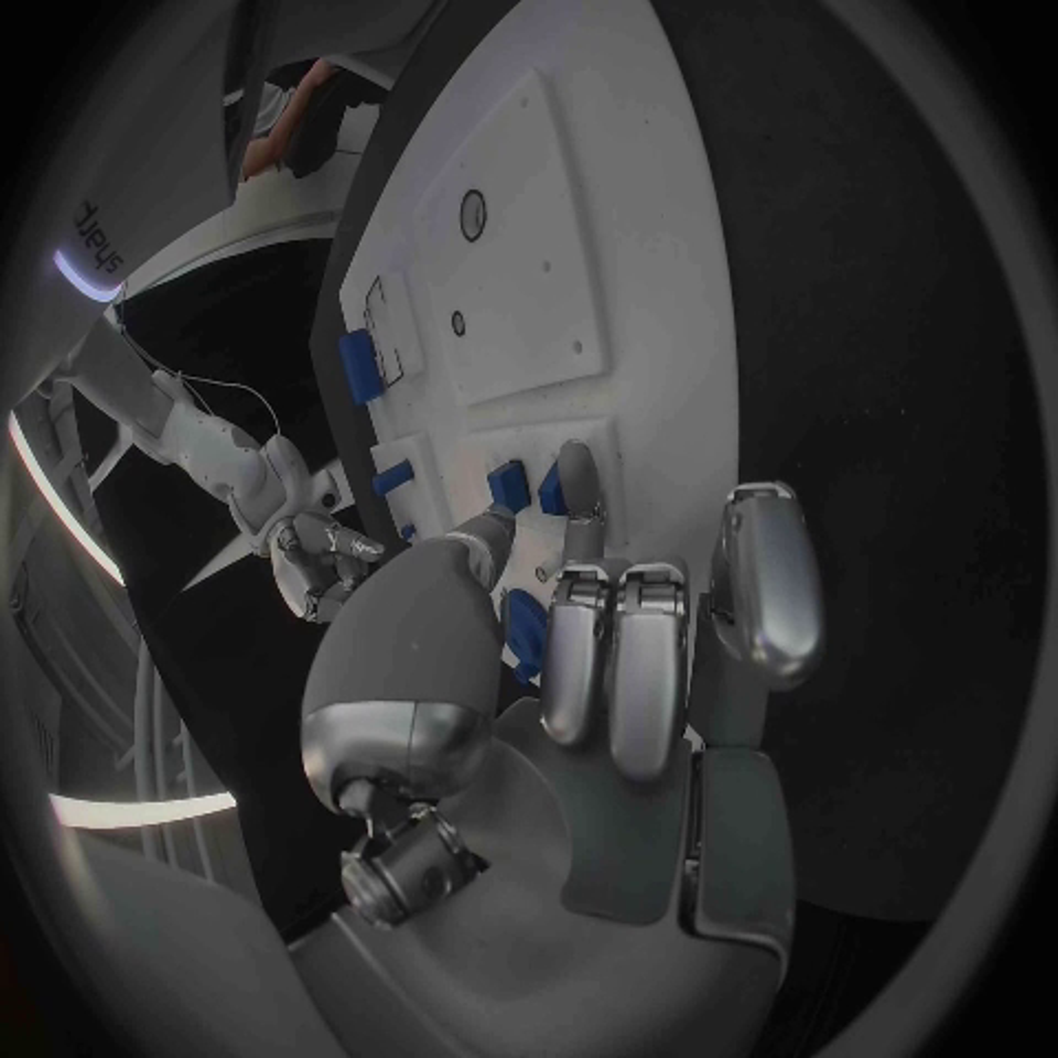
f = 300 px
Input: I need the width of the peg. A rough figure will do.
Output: 2 centimetres
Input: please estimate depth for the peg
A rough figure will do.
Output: 15 centimetres
